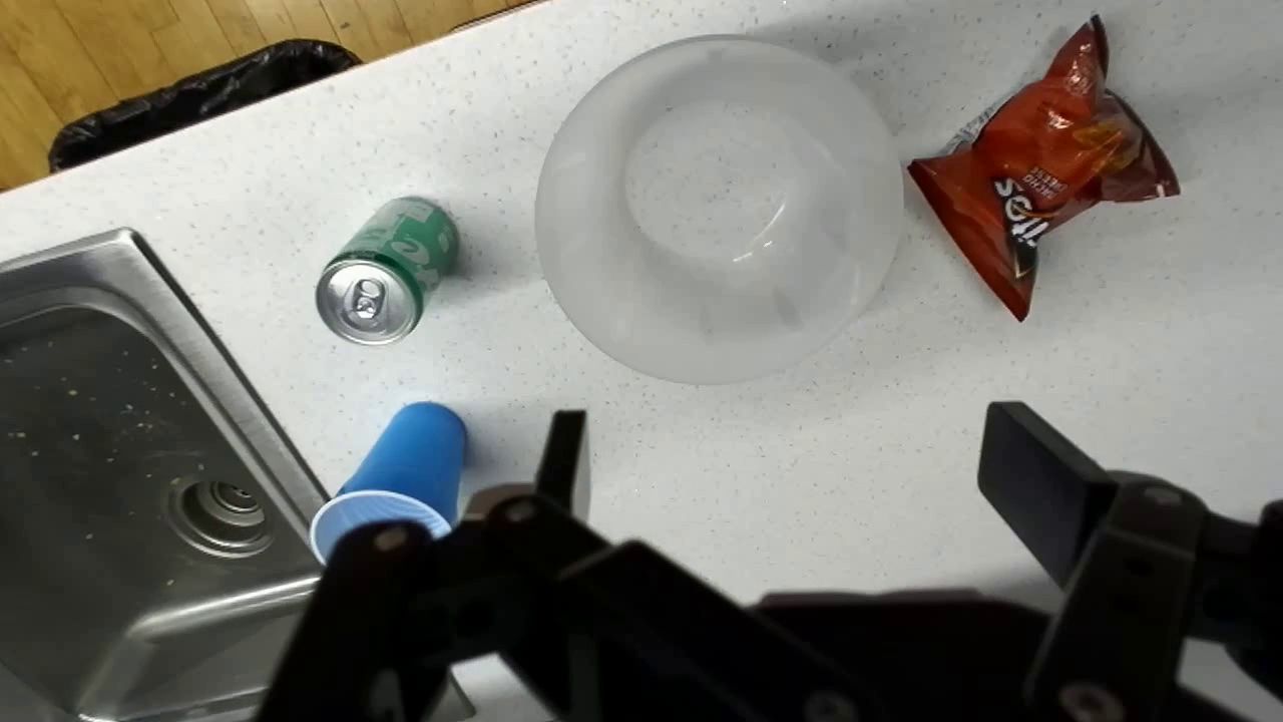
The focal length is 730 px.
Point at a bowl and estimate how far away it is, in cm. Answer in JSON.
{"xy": [703, 325], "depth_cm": 49.2}
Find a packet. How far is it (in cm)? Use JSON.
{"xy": [1051, 164], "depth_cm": 42.3}
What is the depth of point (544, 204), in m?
0.40
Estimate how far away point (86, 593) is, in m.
0.69
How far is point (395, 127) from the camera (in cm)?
46.0
